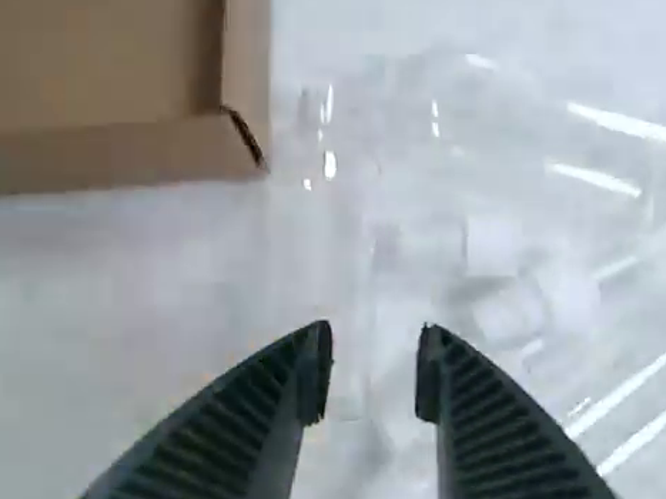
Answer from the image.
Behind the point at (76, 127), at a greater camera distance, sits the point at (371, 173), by 1.4 in.
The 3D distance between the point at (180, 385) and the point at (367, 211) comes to 3.6 in.
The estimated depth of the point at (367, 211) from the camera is 9.4 in.
